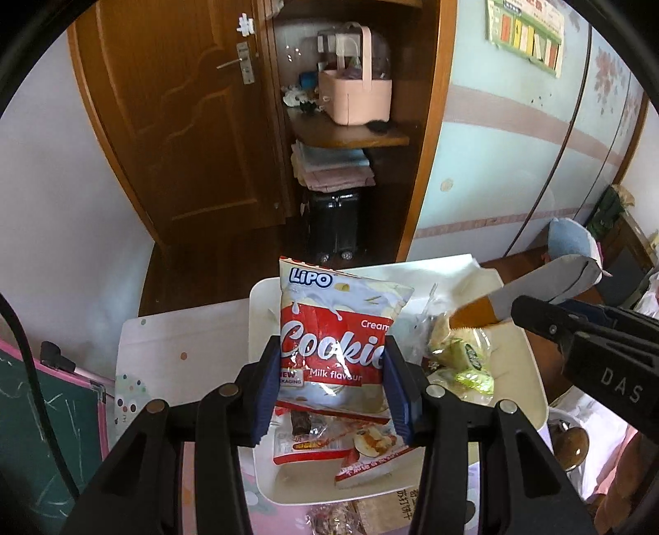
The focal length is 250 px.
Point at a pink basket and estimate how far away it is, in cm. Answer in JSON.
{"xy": [362, 101], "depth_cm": 58.0}
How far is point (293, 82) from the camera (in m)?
0.834
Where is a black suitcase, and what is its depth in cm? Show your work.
Pixel: (330, 216)
Endpoints: (305, 226), (358, 225)
Size in pixels = sqrt((358 - 305)**2 + (226 - 225)**2) = 53 px
Physical size ~ 23.0 cm
Distance = focal length * physical size / size in pixels = 250 * 23.0 / 53 = 108.5 cm
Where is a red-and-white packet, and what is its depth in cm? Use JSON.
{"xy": [337, 318], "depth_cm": 10.9}
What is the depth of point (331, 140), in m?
0.591
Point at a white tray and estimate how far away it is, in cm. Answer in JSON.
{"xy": [293, 483], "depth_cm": 20.0}
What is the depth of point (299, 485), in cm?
19.8
